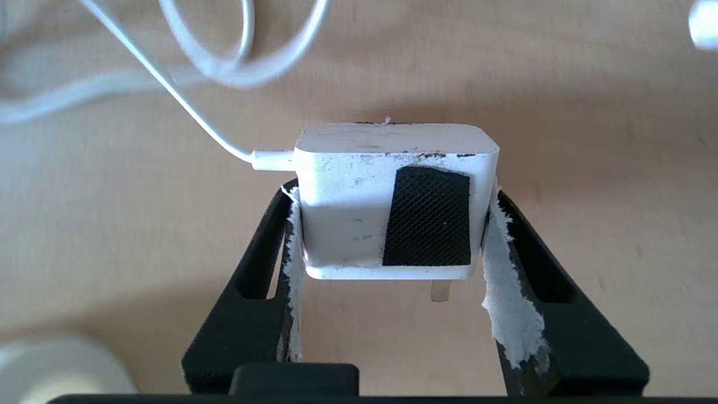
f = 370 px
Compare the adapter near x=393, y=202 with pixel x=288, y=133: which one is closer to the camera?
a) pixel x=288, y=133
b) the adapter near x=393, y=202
b
